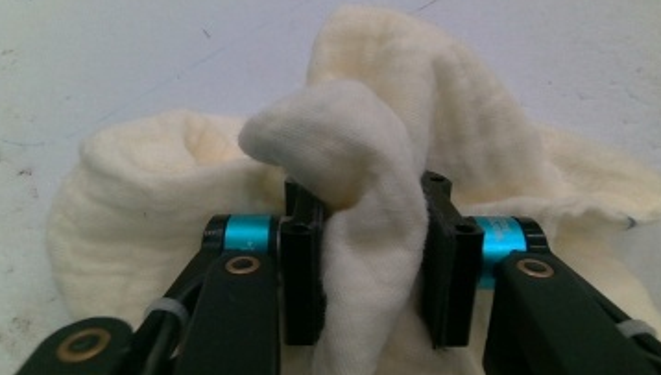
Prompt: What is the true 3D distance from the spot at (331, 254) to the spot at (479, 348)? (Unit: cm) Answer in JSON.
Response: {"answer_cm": 3.6}

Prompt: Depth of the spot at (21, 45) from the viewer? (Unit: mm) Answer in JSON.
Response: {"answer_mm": 169}

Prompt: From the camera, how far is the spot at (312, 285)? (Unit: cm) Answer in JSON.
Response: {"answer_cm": 7.7}

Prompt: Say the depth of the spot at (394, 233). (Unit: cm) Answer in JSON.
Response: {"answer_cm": 8.1}

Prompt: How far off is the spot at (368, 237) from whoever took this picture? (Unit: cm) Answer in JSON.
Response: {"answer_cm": 8.1}

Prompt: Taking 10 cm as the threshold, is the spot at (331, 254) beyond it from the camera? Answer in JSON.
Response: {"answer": false}

